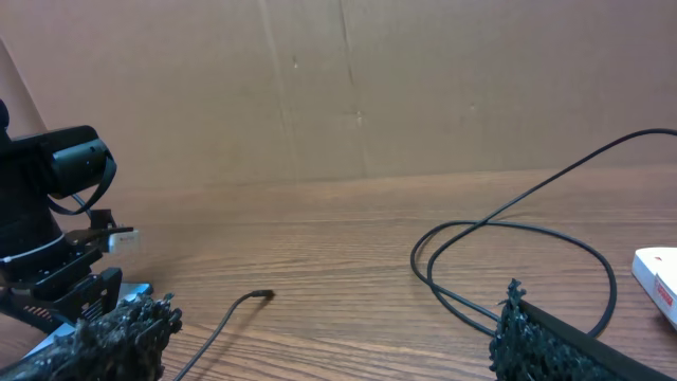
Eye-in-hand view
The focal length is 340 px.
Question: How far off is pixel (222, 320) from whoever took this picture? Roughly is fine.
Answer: around 36 cm

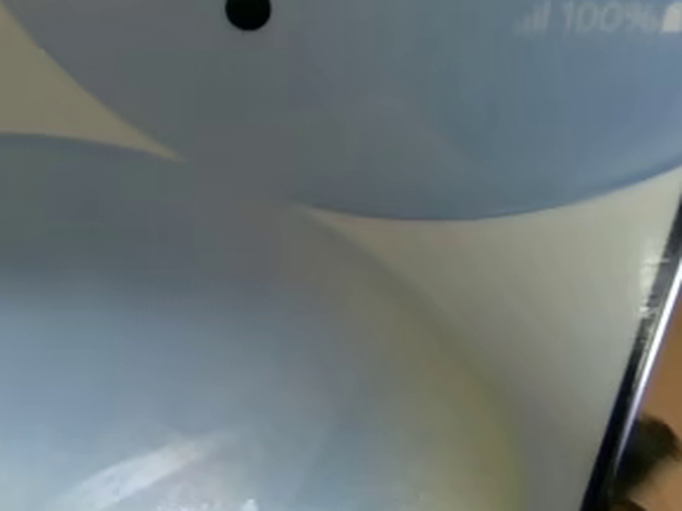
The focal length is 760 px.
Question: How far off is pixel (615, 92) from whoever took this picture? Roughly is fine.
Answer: around 6 cm

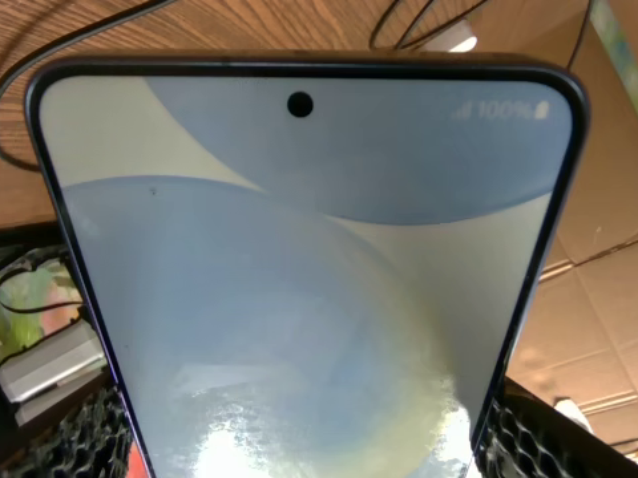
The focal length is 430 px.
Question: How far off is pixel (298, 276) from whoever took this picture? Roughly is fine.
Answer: around 7 cm

